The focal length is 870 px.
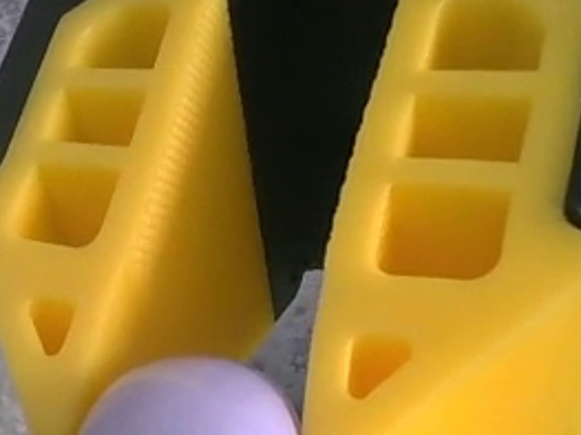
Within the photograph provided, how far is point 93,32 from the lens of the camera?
0.10 m

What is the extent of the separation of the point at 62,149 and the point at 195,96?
0.02 m

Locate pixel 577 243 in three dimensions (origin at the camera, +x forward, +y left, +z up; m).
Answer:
(0.078, -0.024, -0.002)

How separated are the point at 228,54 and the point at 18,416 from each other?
47.5 cm

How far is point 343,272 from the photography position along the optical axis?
8.1cm

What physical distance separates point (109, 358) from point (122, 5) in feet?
0.15

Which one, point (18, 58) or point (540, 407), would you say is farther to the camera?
point (18, 58)

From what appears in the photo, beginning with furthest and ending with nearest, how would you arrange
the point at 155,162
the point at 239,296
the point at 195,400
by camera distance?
1. the point at 239,296
2. the point at 155,162
3. the point at 195,400

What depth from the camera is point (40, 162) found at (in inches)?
3.69

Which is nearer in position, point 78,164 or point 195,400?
point 195,400

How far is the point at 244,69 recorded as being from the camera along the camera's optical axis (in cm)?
11.3

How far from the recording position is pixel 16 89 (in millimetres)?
103

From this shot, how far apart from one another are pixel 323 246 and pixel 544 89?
0.07m

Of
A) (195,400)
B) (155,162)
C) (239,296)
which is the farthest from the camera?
(239,296)

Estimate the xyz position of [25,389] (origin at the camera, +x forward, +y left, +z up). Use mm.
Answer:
(80, 25, -16)

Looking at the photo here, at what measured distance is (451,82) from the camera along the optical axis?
3.51 inches

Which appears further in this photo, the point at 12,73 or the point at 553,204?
the point at 12,73

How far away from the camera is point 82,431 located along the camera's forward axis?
7.0cm

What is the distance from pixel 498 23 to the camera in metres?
0.10

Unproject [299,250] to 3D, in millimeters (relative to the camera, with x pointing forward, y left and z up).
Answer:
(145, -1, -6)

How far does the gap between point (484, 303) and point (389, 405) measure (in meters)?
0.01

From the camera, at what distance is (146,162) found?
9.1cm
